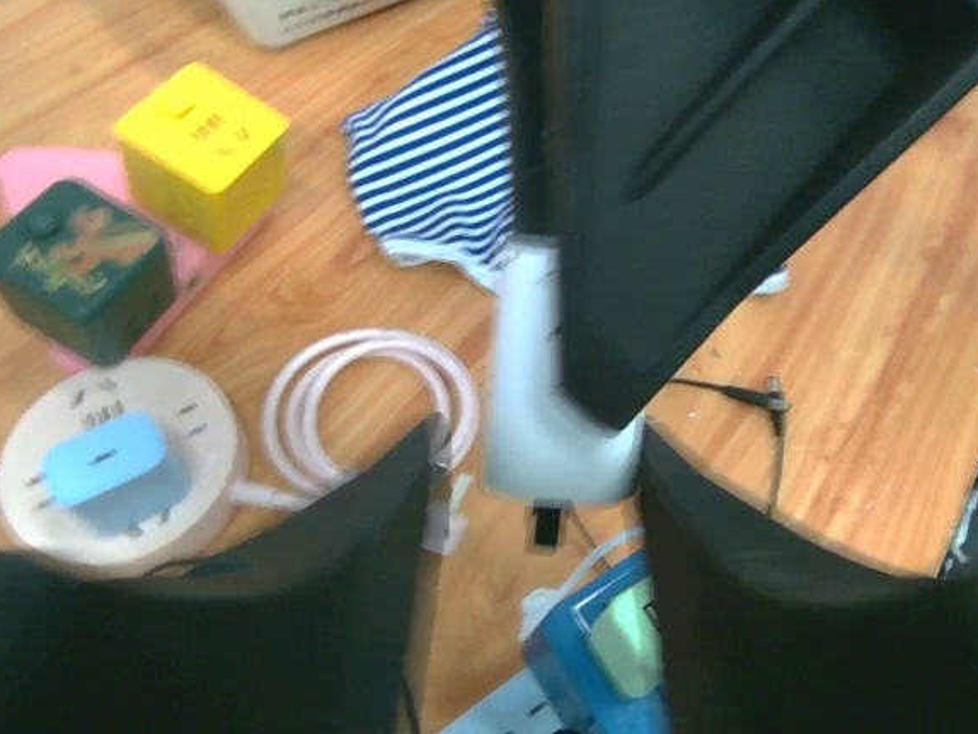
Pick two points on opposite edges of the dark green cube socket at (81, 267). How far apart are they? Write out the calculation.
Actual span ≈ 6.4 cm
Opposite edges: (39, 330), (121, 208)
Span in the image = √((121 − 39)² + (330 − 208)²) = 147 px
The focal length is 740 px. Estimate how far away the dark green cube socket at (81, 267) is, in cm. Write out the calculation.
Depth = focal length × actual span / span in the image = 740 × 6.4 / 147 = 32.2 cm
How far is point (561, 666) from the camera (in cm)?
25.4
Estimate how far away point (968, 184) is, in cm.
53.1
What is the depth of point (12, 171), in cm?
37.8
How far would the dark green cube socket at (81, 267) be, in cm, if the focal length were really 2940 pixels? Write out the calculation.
Depth = focal length × actual span / span in the image = 2940 × 6.4 / 147 = 128.0 cm
